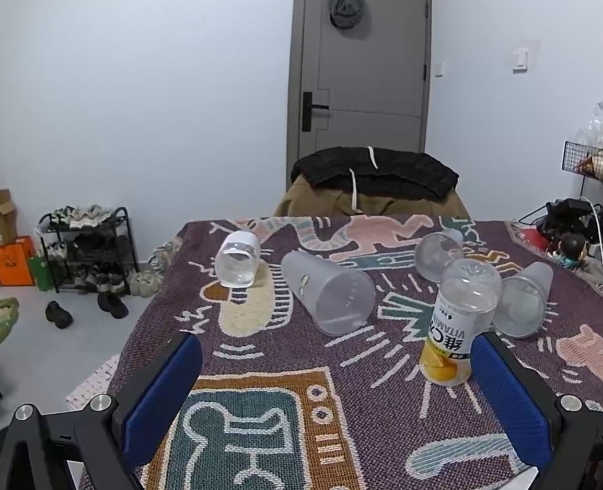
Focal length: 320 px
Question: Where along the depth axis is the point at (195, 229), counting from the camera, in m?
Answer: 0.627 m

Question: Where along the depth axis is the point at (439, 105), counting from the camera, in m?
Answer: 1.646 m

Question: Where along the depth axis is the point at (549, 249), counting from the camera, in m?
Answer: 0.589 m

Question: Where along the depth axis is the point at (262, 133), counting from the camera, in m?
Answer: 1.749 m

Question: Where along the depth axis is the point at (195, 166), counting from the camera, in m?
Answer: 1.766 m

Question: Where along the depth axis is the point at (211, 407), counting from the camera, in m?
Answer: 0.274 m

